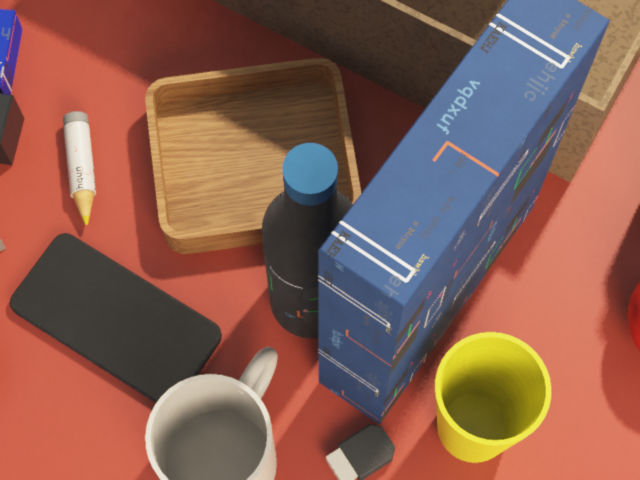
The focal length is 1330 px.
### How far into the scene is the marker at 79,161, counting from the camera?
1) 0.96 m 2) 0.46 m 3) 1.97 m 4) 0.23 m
1

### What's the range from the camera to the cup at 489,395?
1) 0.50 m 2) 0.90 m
2

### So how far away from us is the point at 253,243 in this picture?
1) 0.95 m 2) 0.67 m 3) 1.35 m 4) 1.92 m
1

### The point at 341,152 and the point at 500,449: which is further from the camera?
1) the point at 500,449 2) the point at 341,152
2

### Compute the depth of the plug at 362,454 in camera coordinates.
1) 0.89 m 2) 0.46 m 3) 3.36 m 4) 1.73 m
1

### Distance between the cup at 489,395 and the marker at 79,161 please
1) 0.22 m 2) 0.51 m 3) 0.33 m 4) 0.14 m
3

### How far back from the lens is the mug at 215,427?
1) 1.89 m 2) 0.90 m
2

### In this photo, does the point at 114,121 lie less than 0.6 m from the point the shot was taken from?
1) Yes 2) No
2

